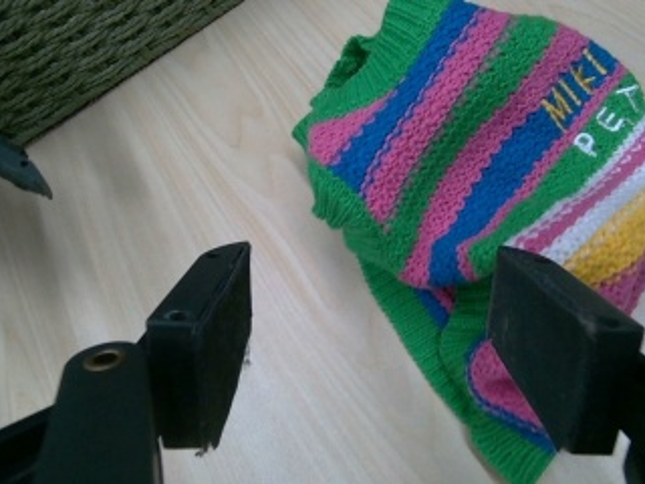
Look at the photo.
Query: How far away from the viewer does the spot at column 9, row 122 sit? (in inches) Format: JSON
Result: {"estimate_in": 11.2}
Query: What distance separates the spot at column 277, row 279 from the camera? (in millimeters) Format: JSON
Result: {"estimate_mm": 217}
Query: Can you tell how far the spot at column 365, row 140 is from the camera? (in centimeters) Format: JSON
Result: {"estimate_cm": 16.0}
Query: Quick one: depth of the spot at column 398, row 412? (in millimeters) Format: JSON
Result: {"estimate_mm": 180}
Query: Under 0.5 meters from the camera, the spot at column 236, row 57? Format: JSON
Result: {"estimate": true}
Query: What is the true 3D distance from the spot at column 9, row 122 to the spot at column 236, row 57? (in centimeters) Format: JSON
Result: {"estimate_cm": 15.4}
